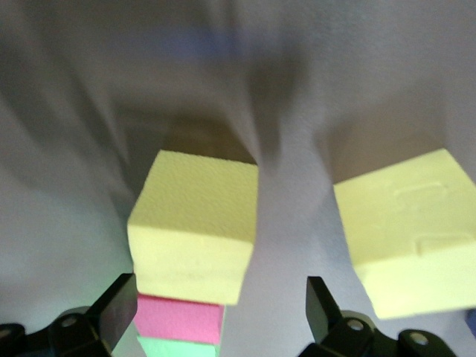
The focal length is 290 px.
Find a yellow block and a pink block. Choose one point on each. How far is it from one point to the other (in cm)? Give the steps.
Yellow block: at (409, 211), depth ≈ 13.9 cm
Pink block: at (167, 319), depth ≈ 18.6 cm
Difference across the image ≈ 15.0 cm
Depth difference = 18.6 - 13.9 = 4.7 cm
Distance = √(difference across the image² + depth difference²) = √(15.0² + 4.7²) = 15.7 cm
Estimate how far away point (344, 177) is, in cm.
17.3
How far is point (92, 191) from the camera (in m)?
0.195
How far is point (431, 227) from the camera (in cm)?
12.9
